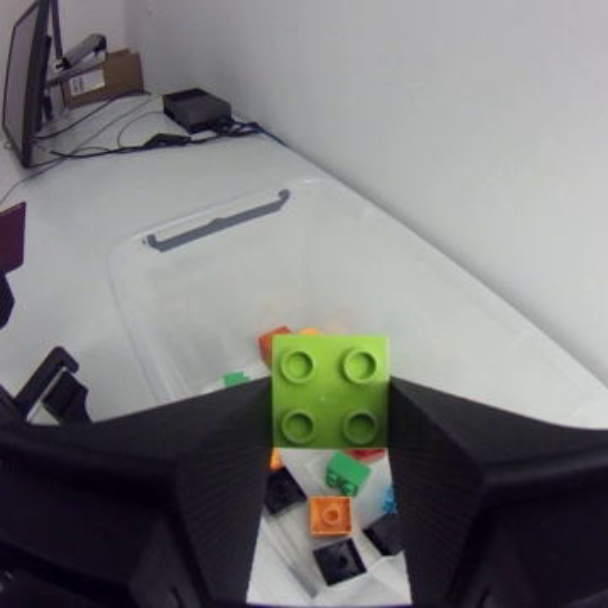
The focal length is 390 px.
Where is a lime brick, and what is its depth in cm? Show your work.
Position in the image: (330, 392)
Endpoints: (326, 448), (329, 334)
Span in the image = sqrt((329 - 326)^2 + (448 - 334)^2) = 114 px
True span: about 3.1 cm
Distance from the camera = focal length * true span / span in the image = 390 * 3.1 / 114 = 10.6 cm
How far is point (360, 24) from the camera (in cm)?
49.7
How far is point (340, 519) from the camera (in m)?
0.253
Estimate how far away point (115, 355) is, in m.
0.372
